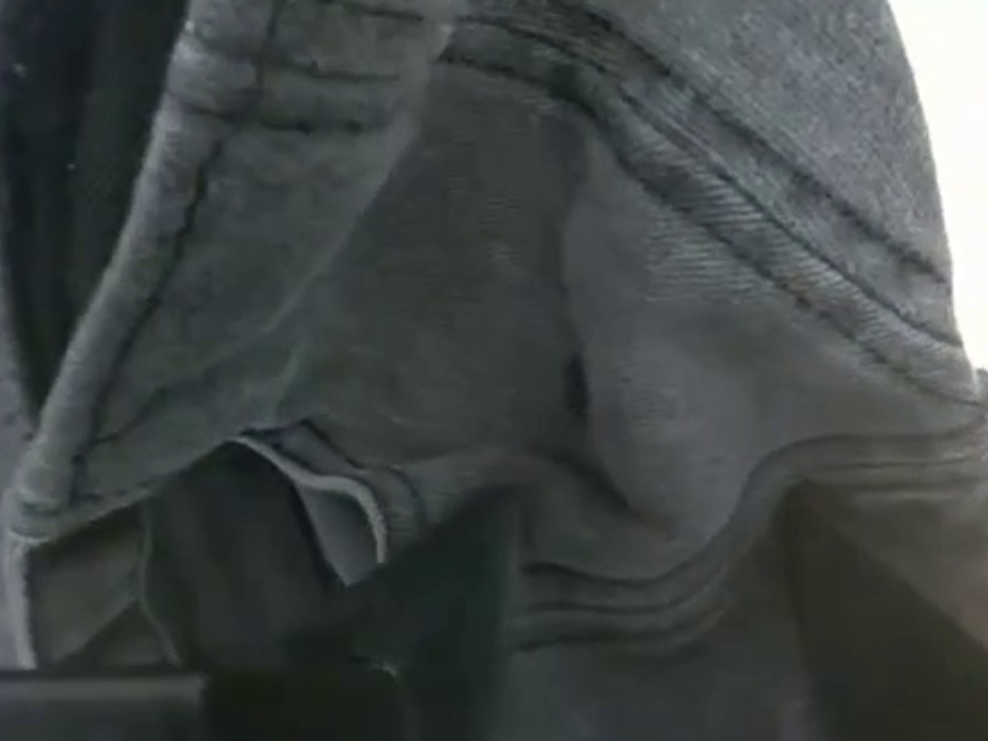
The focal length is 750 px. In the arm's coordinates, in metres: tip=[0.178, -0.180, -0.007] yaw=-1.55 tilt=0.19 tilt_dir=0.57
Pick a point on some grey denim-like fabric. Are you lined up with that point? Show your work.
Grey denim-like fabric: at (620, 364)
Where the gripper would land: (661, 518)
Error right in the image ≈ -0.006 m
Error up in the image ≈ 0.023 m
Image right, in the arm's axes = (cos(yaw), sin(yaw)) = (cos(-1.55), sin(-1.55)) = (0.021, -1.000)
Image up, in the arm's axes = (-sin(yaw), cos(yaw)) = (1.000, 0.021)
Move = error right · image right + error up · image up = -0.006 · (0.021, -1.000) + 0.023 · (1.000, 0.021) = (0.023, 0.006) m
New position = tip + move = (0.178, -0.180) + (0.023, 0.006) = (0.201, -0.174) m
Length of the move = √(0.023² + 0.006²) = 0.024 m
Lined up (within 0.02 m)? 0.024 ≥ 0.02, so no
